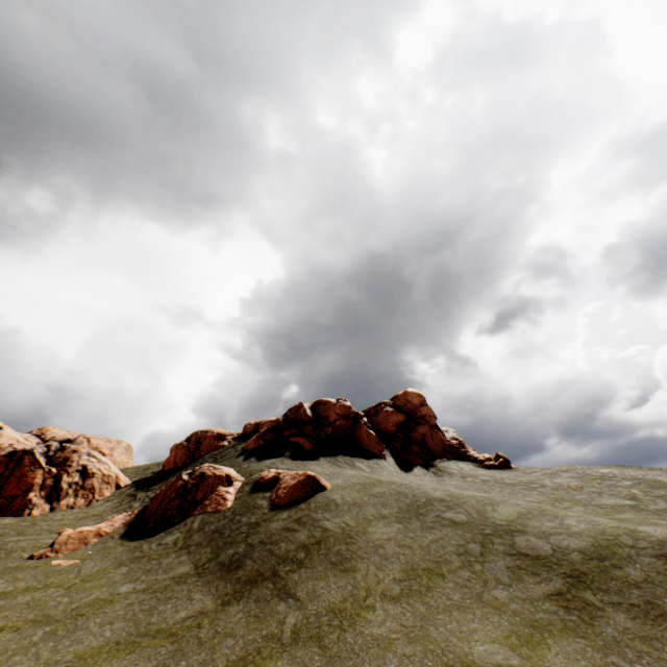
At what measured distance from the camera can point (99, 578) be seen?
13422 millimetres

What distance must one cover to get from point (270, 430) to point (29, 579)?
1613 centimetres

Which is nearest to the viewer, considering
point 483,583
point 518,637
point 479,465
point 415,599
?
point 518,637

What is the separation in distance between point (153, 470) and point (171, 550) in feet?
84.5

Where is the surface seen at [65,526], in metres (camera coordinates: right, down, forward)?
(-17.15, 12.35, 21.31)

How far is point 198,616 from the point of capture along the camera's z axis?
10250 millimetres

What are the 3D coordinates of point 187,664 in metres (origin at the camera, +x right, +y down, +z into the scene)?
(-3.66, 8.27, 8.34)

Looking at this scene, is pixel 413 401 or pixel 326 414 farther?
pixel 413 401

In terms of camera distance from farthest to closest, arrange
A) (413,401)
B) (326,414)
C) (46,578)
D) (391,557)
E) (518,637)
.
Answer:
(413,401) → (326,414) → (46,578) → (391,557) → (518,637)

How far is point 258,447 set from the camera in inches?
1042

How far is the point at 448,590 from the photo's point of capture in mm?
10680

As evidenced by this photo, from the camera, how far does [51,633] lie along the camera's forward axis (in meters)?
9.93

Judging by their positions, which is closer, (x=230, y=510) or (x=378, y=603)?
(x=378, y=603)

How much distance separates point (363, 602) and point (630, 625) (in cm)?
719

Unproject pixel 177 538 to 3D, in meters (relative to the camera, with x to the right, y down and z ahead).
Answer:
(-7.55, 9.92, 16.16)

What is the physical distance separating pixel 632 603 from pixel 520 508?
6.31 meters

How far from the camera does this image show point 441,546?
1311cm

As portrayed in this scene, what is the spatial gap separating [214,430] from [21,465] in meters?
14.5

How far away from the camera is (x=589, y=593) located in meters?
10.2

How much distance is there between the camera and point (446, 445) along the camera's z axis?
35094mm

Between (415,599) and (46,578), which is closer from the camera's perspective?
(415,599)

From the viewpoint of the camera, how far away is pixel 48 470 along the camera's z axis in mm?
26250

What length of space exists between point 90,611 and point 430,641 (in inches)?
427
